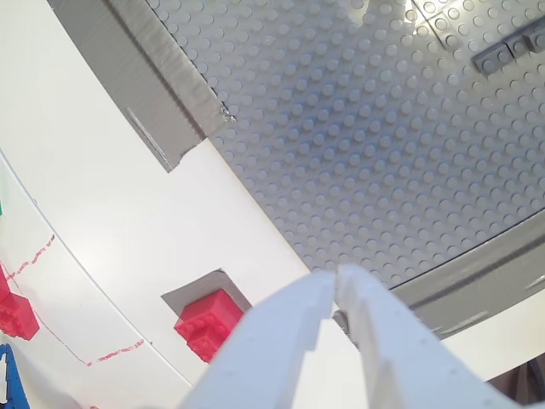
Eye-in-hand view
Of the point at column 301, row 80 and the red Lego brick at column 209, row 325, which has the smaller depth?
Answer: point at column 301, row 80
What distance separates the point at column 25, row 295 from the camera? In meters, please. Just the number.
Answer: 0.302
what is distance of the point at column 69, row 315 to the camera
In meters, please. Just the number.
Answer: 0.297
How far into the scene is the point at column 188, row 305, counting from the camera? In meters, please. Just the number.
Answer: 0.264
